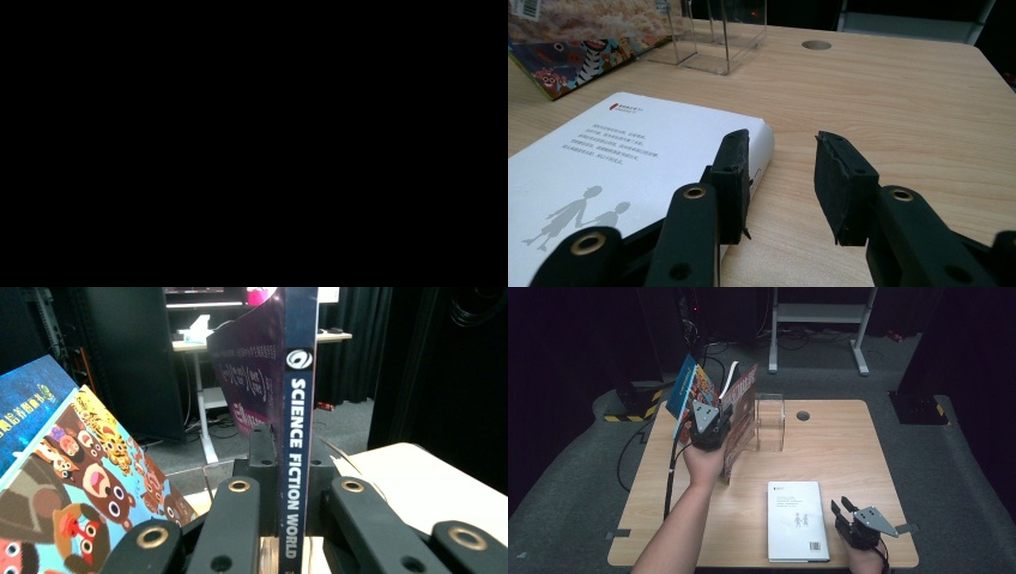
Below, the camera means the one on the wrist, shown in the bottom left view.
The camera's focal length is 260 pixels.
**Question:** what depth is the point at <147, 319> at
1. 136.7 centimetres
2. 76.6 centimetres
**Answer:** 1. 136.7 centimetres

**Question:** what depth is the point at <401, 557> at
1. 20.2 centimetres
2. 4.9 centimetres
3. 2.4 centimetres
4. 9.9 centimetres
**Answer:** 2. 4.9 centimetres

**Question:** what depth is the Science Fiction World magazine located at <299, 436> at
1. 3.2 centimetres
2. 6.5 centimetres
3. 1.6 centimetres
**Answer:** 2. 6.5 centimetres

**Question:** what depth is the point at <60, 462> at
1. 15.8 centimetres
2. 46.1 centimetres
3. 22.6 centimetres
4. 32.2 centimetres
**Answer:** 1. 15.8 centimetres

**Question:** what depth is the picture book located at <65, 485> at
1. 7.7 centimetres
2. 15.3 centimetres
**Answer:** 2. 15.3 centimetres

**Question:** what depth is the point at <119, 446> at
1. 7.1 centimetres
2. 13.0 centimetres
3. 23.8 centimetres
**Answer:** 3. 23.8 centimetres

